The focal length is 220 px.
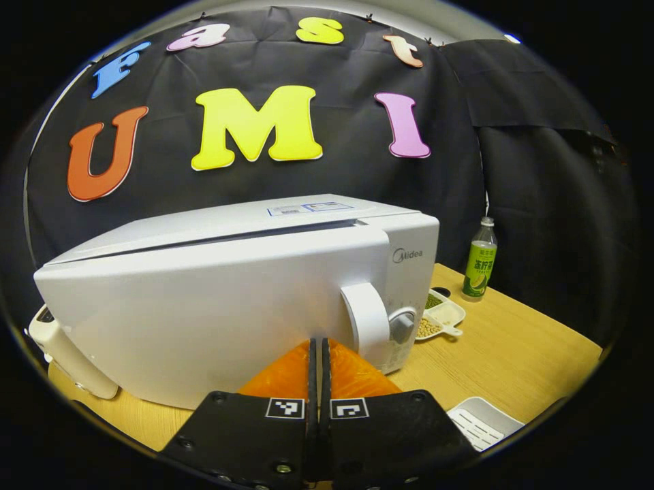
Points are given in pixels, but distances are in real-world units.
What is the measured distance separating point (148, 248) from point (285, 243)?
0.332 ft

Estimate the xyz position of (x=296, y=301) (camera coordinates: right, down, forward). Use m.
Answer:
(-0.019, 0.039, 0.128)

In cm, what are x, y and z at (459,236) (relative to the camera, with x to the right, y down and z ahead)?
(51.7, -4.0, 73.7)

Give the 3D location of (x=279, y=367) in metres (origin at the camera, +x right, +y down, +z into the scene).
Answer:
(-0.026, 0.075, 0.099)

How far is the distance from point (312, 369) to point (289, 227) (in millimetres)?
105

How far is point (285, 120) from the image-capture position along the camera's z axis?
0.504 meters

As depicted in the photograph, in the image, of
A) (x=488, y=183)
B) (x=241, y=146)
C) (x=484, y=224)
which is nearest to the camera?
(x=484, y=224)

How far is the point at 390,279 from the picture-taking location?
0.549 ft

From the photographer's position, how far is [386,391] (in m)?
0.074

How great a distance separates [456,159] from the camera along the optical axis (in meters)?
0.662

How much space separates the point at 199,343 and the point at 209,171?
499mm

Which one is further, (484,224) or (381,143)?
(381,143)

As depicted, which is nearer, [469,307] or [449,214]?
[469,307]

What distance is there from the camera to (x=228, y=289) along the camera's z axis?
0.112m

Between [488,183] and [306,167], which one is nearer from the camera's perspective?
[306,167]

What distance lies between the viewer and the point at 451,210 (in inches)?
27.56

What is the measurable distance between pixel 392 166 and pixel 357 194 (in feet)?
0.527

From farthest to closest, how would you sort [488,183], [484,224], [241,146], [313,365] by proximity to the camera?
[488,183]
[241,146]
[484,224]
[313,365]

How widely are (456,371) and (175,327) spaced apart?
1.165ft

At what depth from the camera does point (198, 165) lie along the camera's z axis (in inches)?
17.62

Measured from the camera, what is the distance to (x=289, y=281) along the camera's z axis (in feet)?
0.403

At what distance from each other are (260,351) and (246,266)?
0.248ft

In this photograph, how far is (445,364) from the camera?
0.252 meters
